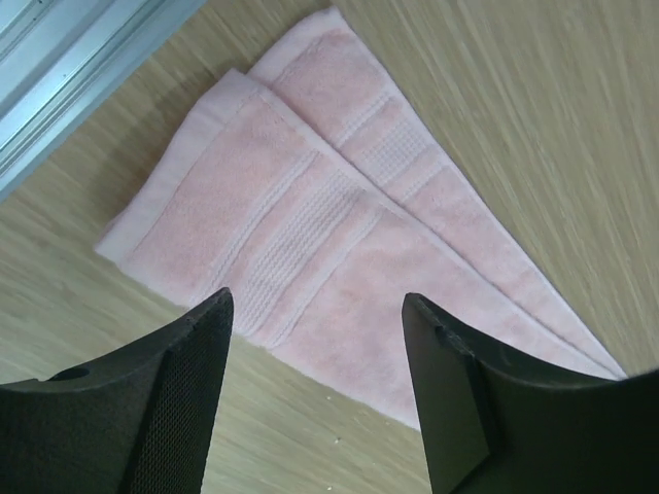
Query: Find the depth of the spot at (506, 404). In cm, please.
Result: 6.8cm.
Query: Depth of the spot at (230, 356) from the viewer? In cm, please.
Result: 31.4cm.
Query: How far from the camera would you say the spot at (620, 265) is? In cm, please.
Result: 39.1cm.
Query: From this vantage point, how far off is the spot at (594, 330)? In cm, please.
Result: 42.5cm.
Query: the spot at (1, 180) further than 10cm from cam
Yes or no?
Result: Yes.
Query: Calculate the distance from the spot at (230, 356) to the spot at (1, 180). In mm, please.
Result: 185mm.
